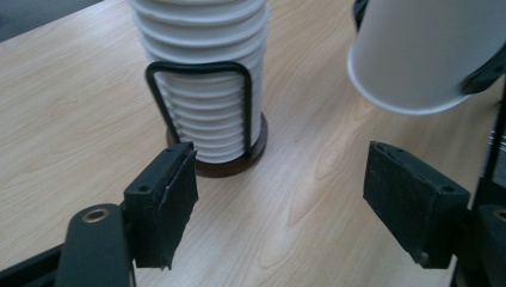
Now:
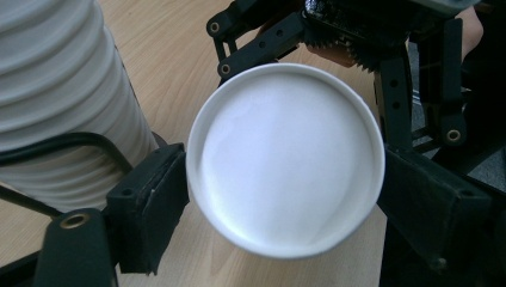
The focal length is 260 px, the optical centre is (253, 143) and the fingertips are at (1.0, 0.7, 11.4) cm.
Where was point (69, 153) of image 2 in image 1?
[223, 78]
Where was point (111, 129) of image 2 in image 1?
[253, 69]
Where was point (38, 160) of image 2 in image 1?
[198, 77]
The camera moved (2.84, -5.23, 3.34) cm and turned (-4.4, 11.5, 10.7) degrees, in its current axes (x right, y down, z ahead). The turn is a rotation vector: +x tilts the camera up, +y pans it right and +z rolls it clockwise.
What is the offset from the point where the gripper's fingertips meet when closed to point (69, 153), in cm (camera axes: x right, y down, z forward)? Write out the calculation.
Same point in image 1: (223, 78)
Lens distortion: small
Without the rotation = (223, 78) rotated by (4.4, -11.5, -10.7) degrees = (152, 65)
Shift in y = 65 - 153 = -88 px
Pixels from centre = 65 - 143 = -78 px
Depth = (focal length · move down - pixels from centre · move ahead) / shift = (260 · (-5.23) - (-78) · 3.34) / (-88) = (-1359.8 - (-260.52)) / (-88) = -1099.28 / (-88) = 12.5 cm
Right of the camera = (x - centre x) · depth / focal length = (69 - 253) · 12.5 / 260 = -8.8 cm
Down from the camera = (y - centre y) · depth / focal length = (153 - 143) · 12.5 / 260 = 0.5 cm
From the fingertips = (right, down, depth) - fingertips = (-8.8, 0.5, 12.5) - (1.0, 0.7, 11.4) = (-9.8, -0.2, 1.1) cm
Between the fingers? no
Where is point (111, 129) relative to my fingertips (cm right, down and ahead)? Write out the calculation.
Same point in image 1: (253, 69)
Lens distortion: small
Without the rotation = (253, 69) rotated by (4.4, -11.5, -10.7) degrees = (183, 51)
Shift in y = 51 - 129 = -78 px
Pixels from centre = 51 - 143 = -92 px
Depth = (focal length · move down - pixels from centre · move ahead) / shift = (260 · (-5.23) - (-92) · 3.34) / (-78) = (-1359.8 - (-307.28)) / (-78) = -1052.52 / (-78) = 13.5 cm
Right of the camera = (x - centre x) · depth / focal length = (111 - 253) · 13.5 / 260 = -7.4 cm
Down from the camera = (y - centre y) · depth / focal length = (129 - 143) · 13.5 / 260 = -0.7 cm
From the fingertips = (right, down, depth) - fingertips = (-7.4, -0.7, 13.5) - (1.0, 0.7, 11.4) = (-8.4, -1.4, 2.1) cm
Between the fingers? no
